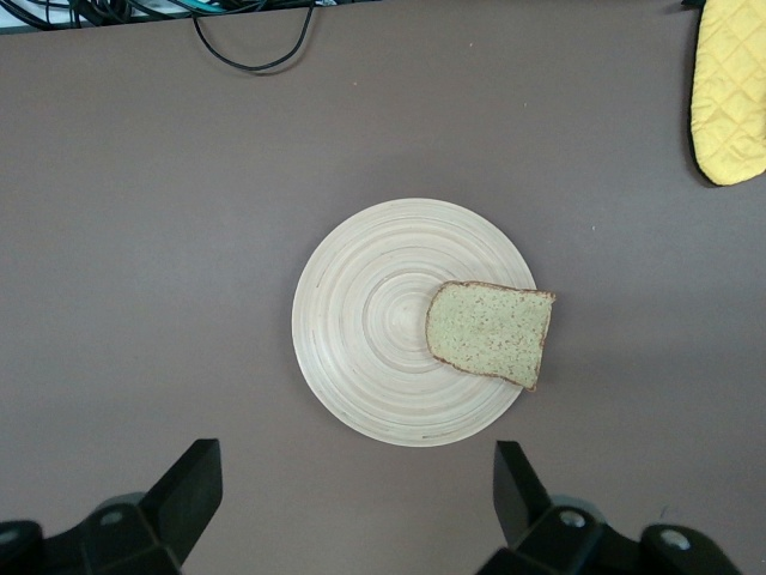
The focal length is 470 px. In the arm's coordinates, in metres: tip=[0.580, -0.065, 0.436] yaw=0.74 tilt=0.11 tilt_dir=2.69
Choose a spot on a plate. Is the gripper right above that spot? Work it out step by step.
Plate: at (371, 280)
Where the gripper would land: (393, 345)
Gap right in the picture ~ -0.025 m
Gap up in the picture ~ 0.082 m
Picture right, in the arm's axes = (cos(yaw), sin(yaw)) = (cos(0.74), sin(0.74)) = (0.738, 0.674)
Picture up, in the arm's axes = (-sin(yaw), cos(yaw)) = (-0.674, 0.738)
Move = gap right * picture right + gap up * picture up = -0.025 * (0.738, 0.674) + 0.082 * (-0.674, 0.738) = (-0.074, 0.044) m
Target = tip + move = (0.580, -0.065) + (-0.074, 0.044) = (0.506, -0.021) m
Length of the move = sqrt((-0.074)**2 + 0.044**2) = 0.086 m
Lined up (within 0.02 m)? 0.086 >= 0.02, so no
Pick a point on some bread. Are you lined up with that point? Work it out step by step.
Bread: at (485, 328)
Where the gripper would land: (393, 345)
Gap right in the picture ~ 0.111 m
Gap up in the picture ~ 0.022 m
Picture right, in the arm's axes = (cos(yaw), sin(yaw)) = (cos(0.74), sin(0.74)) = (0.738, 0.674)
Picture up, in the arm's axes = (-sin(yaw), cos(yaw)) = (-0.674, 0.738)
Move = gap right * picture right + gap up * picture up = 0.111 * (0.738, 0.674) + 0.022 * (-0.674, 0.738) = (0.067, 0.091) m
Target = tip + move = (0.580, -0.065) + (0.067, 0.091) = (0.647, 0.026) m
Length of the move = sqrt(0.067**2 + 0.091**2) = 0.113 m
Lined up (within 0.02 m)? 0.113 >= 0.02, so no
